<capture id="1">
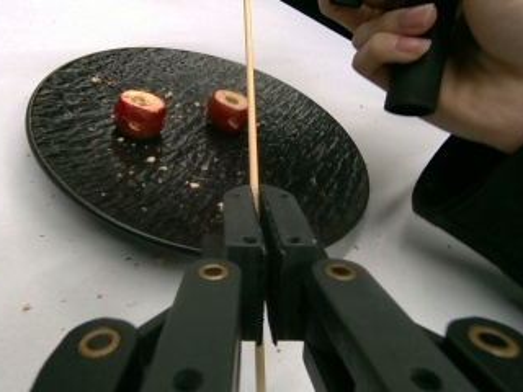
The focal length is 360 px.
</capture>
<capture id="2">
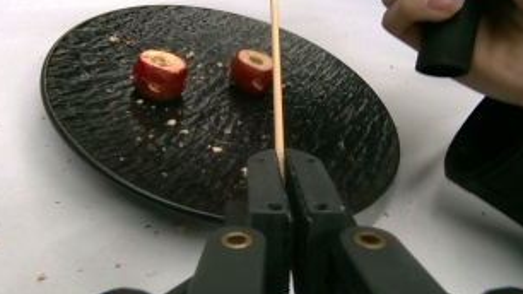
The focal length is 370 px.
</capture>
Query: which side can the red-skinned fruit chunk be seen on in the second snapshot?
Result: left
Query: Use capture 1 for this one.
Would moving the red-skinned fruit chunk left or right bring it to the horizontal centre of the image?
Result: right
